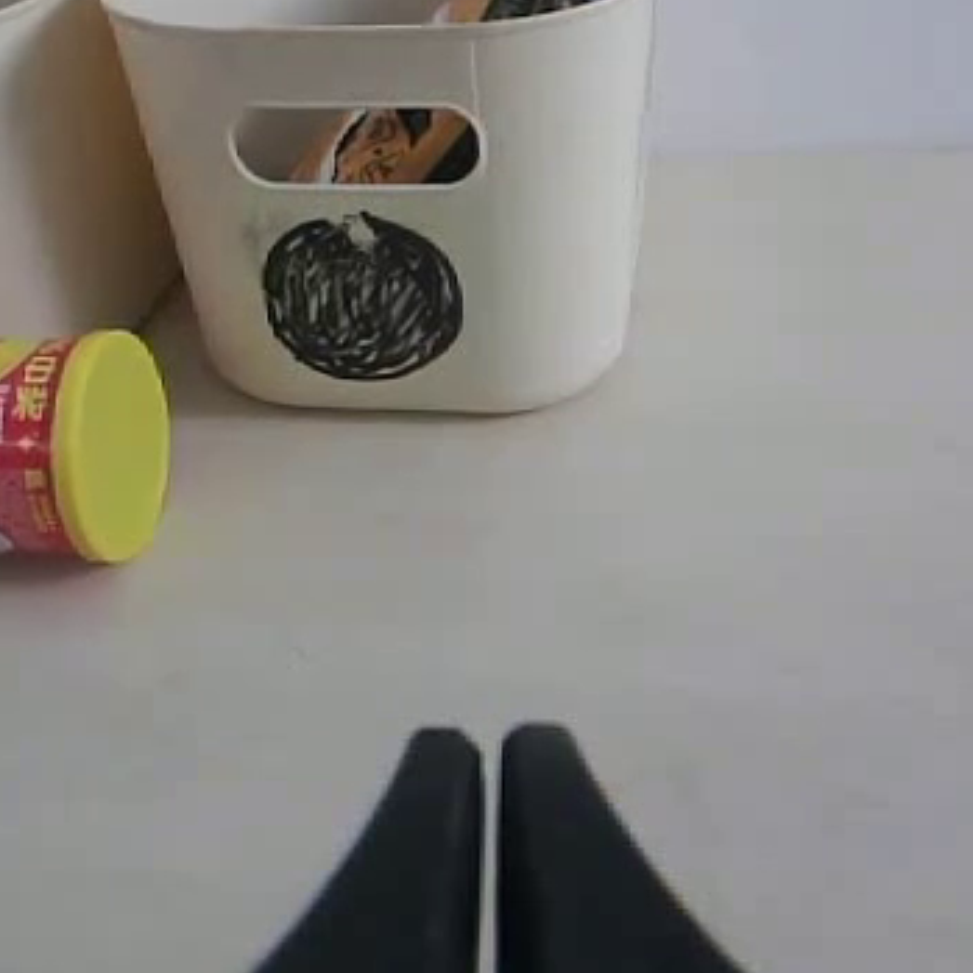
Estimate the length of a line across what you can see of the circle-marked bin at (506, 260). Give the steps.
True span ≈ 16.0 cm
Edges: (146, 128), (642, 128)
Span in the image = 642 - 146 = 496 px
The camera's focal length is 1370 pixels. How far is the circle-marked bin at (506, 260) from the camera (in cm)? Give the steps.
Depth = focal length · true span / span in the image = 1370 · 16.0 / 496 = 44.2 cm
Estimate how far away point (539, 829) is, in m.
0.10
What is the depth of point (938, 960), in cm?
30.1
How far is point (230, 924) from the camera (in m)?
0.32
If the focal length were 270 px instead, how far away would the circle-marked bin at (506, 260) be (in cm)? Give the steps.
Depth = focal length · true span / span in the image = 270 · 16.0 / 496 = 8.7 cm
